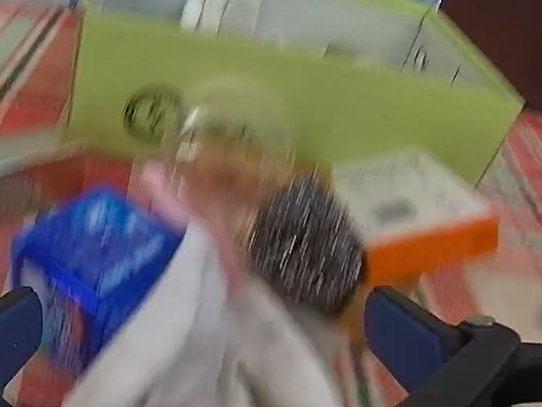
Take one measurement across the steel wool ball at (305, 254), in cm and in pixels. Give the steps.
Real size ≈ 4.3 cm
Edge pixels: (272, 288), (347, 213)
Apparent size = sqrt((347 - 272)^2 + (288 - 213)^2) = 106 px
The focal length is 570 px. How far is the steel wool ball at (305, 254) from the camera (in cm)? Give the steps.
Distance = focal length * real size / apparent size = 570 * 4.3 / 106 = 23.1 cm
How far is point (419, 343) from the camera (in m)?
0.107
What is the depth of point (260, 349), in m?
0.209
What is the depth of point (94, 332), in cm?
17.8
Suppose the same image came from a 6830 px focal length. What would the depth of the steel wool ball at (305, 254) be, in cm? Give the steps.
Distance = focal length * real size / apparent size = 6830 * 4.3 / 106 = 277.1 cm
